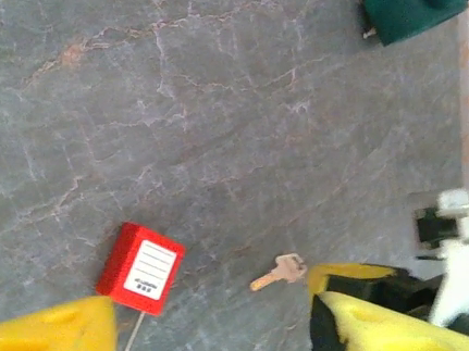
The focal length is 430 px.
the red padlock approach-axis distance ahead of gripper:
128 mm
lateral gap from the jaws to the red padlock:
left 39 mm
